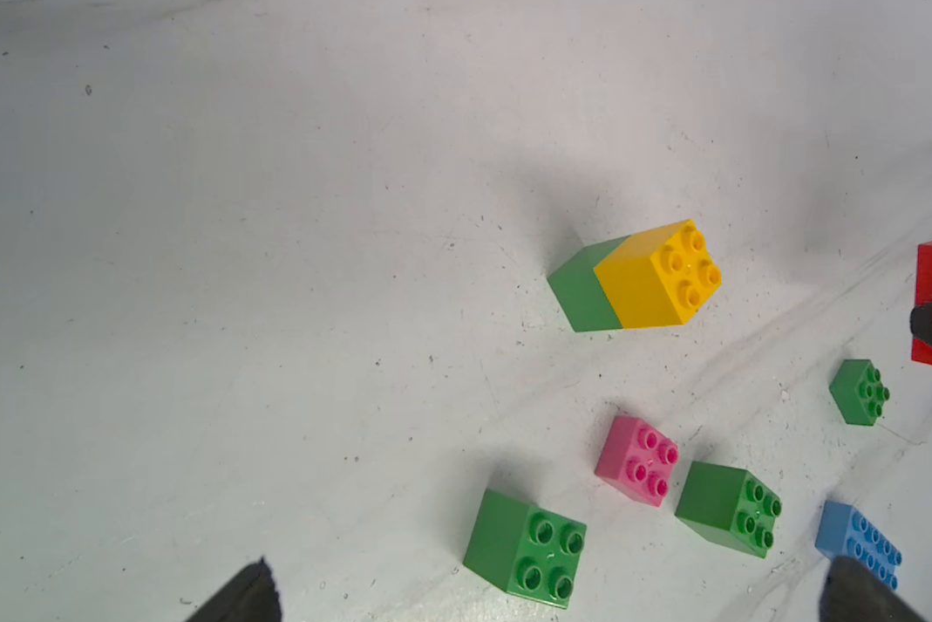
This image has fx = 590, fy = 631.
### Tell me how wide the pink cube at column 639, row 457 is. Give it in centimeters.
Around 3.7 cm across.

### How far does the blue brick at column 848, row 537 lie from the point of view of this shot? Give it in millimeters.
Maybe 382 mm.

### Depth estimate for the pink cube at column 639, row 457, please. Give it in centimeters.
29.5 cm or so.

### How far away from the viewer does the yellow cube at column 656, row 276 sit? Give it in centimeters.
It's roughly 24.2 cm from the lens.

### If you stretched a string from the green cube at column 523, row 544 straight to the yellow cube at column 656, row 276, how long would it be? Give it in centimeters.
Estimated: 11.4 cm.

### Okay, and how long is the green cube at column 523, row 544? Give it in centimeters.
Estimated 4.6 cm.

